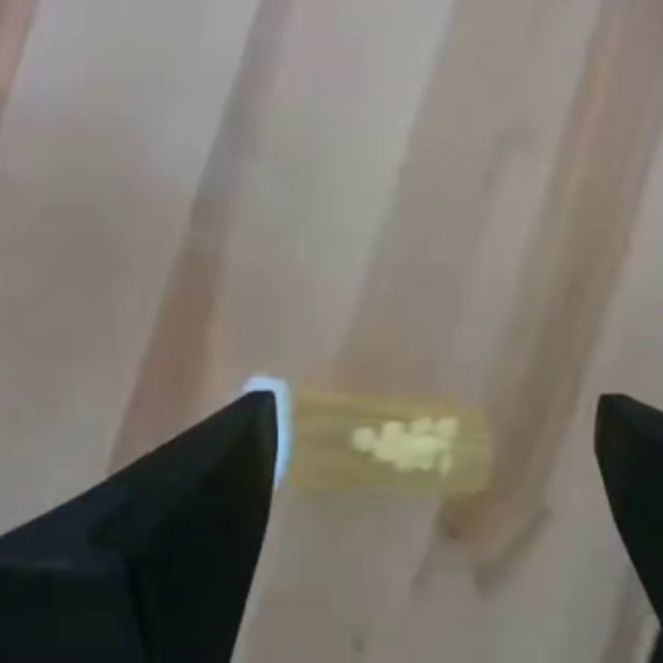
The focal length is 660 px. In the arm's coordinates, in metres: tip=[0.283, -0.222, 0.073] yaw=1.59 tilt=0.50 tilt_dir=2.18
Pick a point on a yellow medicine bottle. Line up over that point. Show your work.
Yellow medicine bottle: pixel (385, 444)
Going straight down, the gripper lands at: (315, 362)
Offset right in the image ≈ 0.018 m
Offset up in the image ≈ -0.023 m
Image right, in the arm's axes = (cos(yaw), sin(yaw)) = (cos(1.59), sin(1.59)) = (-0.019, 1.000)
Image up, in the arm's axes = (-sin(yaw), cos(yaw)) = (-1.000, -0.019)
Move = offset right × image right + offset up × image up = 0.018 × (-0.019, 1.000) + (-0.023) × (-1.000, -0.019) = (0.023, 0.018) m
New position = tip + move = (0.283, -0.222) + (0.023, 0.018) = (0.306, -0.204) m
Length of the move = √(0.023² + 0.018²) = 0.029 m
Lined up already (within 0.02 m)? 0.029 ≥ 0.02, so no
